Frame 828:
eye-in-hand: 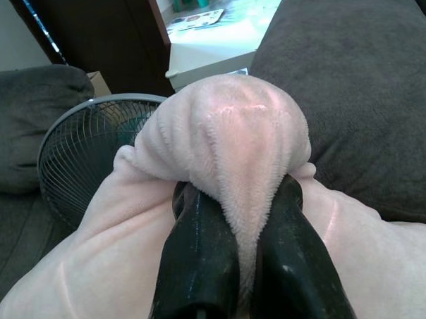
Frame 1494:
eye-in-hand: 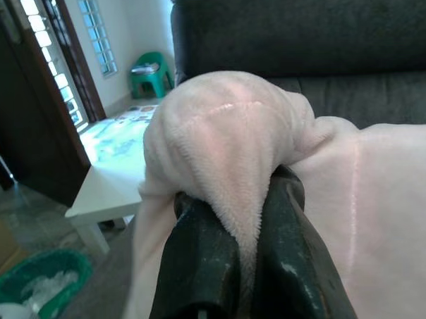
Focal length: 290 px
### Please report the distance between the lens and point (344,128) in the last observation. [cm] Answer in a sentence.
The range from the camera to point (344,128) in the last observation is 12.2 cm.

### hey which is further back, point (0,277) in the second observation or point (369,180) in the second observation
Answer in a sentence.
Of point (0,277) in the second observation and point (369,180) in the second observation, the camera is farther from point (0,277) in the second observation.

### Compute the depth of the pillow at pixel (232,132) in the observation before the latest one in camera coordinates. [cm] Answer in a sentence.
The estimated depth of the pillow at pixel (232,132) in the observation before the latest one from the camera is 6.7 cm.

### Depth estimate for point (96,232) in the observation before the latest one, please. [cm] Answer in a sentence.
The picture puts point (96,232) in the observation before the latest one at a depth of 12.6 cm.

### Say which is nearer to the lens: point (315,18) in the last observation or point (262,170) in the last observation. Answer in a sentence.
Comparing how far point (315,18) in the last observation and point (262,170) in the last observation are from the camera, the nearer is point (262,170) in the last observation.

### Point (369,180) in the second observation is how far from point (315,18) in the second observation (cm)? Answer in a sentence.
In the real scene, point (315,18) in the second observation and point (369,180) in the second observation are separated by 47.7 cm, point to point.

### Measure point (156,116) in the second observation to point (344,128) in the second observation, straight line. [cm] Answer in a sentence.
A string stretched from point (156,116) in the second observation to point (344,128) in the second observation would measure 8.5 cm.

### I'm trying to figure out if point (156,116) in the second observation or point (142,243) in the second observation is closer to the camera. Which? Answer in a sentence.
When point (156,116) in the second observation and point (142,243) in the second observation are compared by distance to the camera, the closer is point (156,116) in the second observation.

